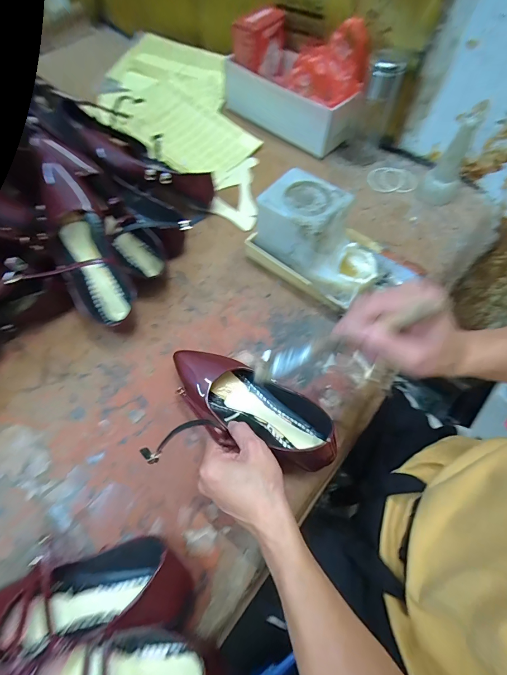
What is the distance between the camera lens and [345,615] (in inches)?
10.58

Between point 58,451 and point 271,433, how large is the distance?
0.280m

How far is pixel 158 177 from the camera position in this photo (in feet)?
1.749

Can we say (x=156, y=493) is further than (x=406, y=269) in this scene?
No

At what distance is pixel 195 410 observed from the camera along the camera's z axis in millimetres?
410

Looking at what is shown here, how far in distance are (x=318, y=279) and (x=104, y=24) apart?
1164mm

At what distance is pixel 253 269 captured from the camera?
554mm

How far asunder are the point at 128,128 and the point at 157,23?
41.8cm

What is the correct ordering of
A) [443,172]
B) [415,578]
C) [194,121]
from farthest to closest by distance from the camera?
1. [194,121]
2. [443,172]
3. [415,578]

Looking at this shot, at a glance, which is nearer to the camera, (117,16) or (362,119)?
(362,119)

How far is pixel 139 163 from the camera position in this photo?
53.2cm

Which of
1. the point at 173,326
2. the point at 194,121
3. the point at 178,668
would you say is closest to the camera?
the point at 178,668

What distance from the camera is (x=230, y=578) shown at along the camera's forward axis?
35.5 centimetres

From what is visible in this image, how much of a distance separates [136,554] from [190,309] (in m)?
0.332

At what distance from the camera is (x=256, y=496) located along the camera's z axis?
30.7 cm

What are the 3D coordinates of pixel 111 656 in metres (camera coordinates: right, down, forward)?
(-0.142, 0.318, 0.316)

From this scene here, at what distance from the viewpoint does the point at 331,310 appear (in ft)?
1.659

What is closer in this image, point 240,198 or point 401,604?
point 401,604

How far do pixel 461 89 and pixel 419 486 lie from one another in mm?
637

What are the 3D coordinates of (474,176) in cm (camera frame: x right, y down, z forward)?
(43.4, -31.7, 62.2)

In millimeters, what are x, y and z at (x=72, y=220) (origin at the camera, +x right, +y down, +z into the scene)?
(-251, -163, 441)

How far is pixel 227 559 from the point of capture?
14.29 inches

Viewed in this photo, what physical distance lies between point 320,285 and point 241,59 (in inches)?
19.95
